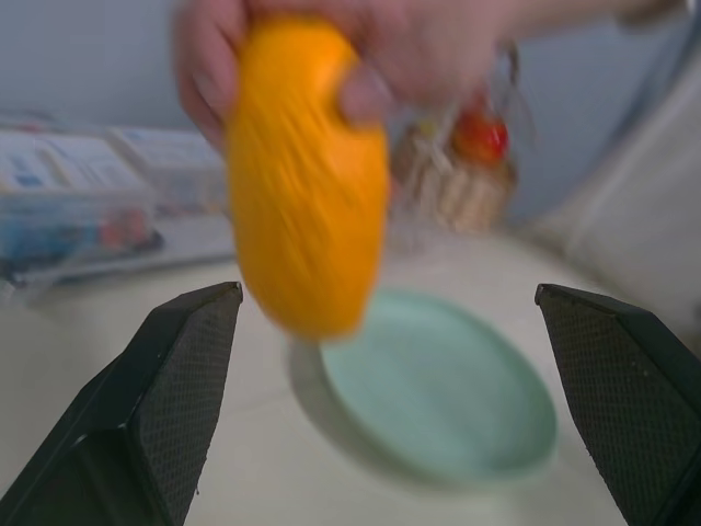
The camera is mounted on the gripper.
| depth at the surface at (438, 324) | 404 mm |
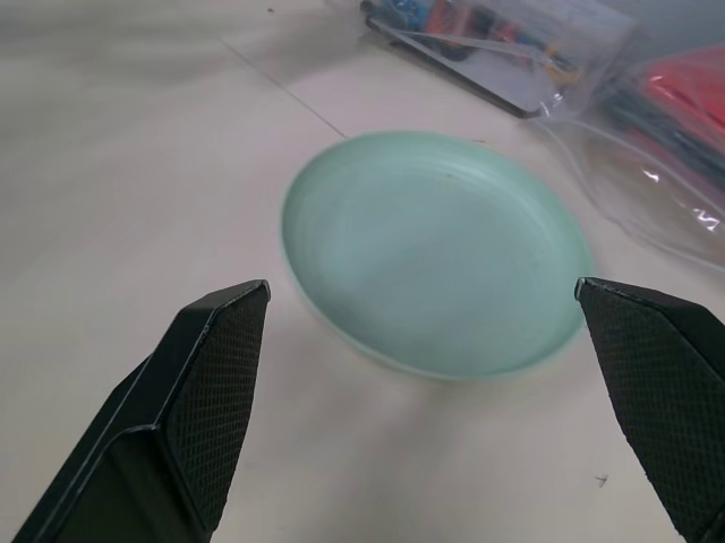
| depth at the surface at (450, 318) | 256 mm |
